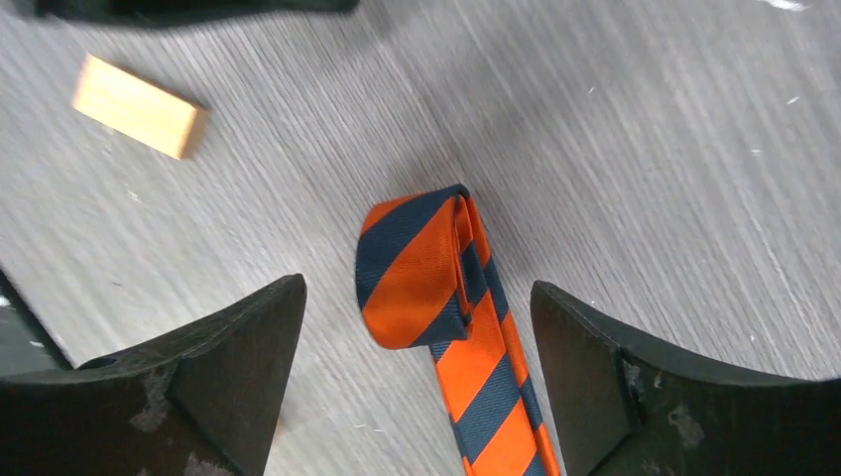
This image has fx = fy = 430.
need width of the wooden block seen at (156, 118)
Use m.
0.024 m
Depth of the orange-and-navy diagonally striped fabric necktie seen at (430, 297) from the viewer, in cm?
14.6 cm
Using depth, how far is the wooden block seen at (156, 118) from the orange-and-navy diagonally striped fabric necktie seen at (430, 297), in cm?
14.6 cm
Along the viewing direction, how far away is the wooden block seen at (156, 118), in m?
0.187 m
